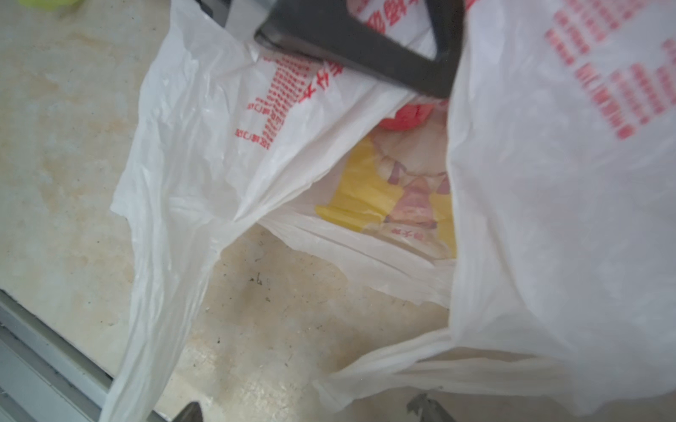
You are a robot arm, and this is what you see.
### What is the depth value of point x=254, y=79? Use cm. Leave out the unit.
12.5

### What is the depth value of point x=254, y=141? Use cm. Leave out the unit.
11.9

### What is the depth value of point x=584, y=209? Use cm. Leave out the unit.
8.8

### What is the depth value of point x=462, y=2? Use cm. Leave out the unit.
10.3

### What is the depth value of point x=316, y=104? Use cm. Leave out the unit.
10.4

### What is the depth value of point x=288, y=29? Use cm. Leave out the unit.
7.7

